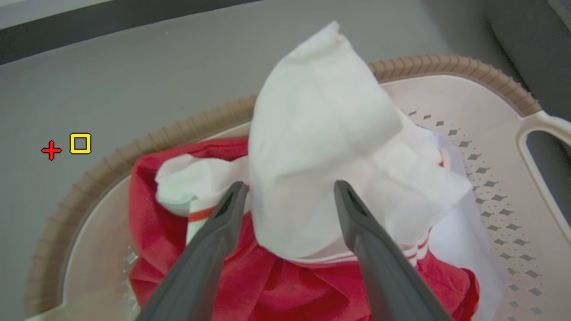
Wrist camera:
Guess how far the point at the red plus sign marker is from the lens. Roughly 0.234 meters
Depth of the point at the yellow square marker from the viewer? Roughly 0.240 meters
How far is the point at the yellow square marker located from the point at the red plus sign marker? Roughly 0.032 meters
